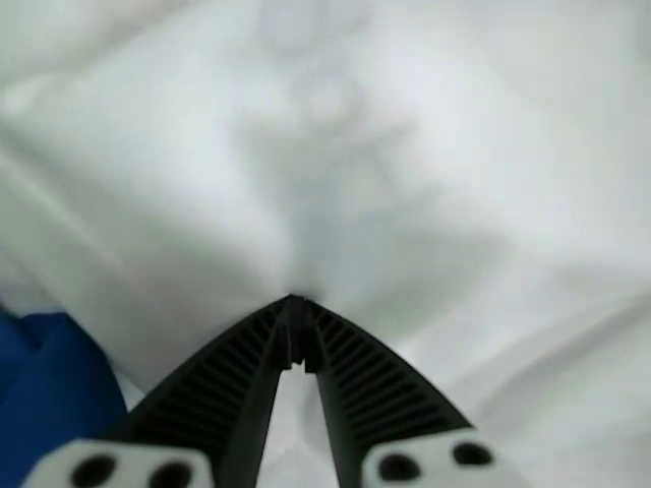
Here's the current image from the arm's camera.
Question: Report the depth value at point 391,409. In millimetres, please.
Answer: 106

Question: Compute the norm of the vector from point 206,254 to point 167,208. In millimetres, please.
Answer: 19

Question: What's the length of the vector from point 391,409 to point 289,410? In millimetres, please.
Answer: 57

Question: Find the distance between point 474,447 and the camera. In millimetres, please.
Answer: 94

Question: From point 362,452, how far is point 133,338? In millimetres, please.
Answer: 95

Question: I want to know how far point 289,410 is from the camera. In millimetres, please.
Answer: 153

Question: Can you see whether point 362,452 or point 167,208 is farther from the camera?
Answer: point 167,208

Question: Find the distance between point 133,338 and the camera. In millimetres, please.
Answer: 156

